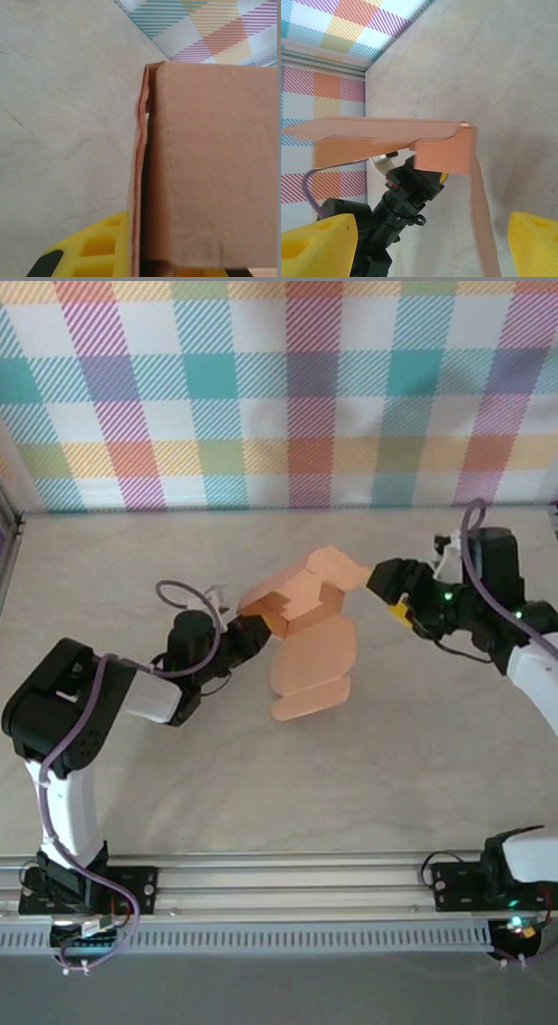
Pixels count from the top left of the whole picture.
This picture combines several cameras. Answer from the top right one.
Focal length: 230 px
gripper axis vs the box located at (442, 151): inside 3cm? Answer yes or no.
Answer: Yes
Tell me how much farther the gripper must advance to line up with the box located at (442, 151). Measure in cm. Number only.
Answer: 8.8
